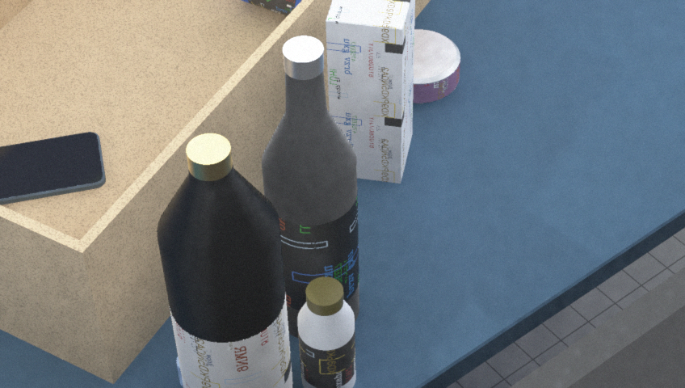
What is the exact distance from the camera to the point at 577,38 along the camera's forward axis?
147.5 cm

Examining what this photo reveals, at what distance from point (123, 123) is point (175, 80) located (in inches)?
3.16

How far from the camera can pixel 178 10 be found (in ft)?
4.98

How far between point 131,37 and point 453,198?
0.42 meters

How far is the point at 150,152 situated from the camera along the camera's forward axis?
1363 millimetres

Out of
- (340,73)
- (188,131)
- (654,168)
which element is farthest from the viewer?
(654,168)

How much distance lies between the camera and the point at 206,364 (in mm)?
1029

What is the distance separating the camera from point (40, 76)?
4.742ft

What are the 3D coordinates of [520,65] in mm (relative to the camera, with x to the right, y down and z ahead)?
(188, -136, 1446)

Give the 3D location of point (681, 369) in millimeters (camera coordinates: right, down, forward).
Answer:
(212, 109, 857)

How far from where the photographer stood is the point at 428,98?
139.8 cm

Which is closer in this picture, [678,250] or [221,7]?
[221,7]

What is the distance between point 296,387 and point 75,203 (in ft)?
1.01

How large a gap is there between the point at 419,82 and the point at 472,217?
0.545 ft

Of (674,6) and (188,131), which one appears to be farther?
(674,6)

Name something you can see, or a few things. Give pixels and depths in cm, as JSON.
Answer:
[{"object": "box", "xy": [372, 81], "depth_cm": 124.0}]

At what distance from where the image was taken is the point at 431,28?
58.70 inches

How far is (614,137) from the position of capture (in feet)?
4.49
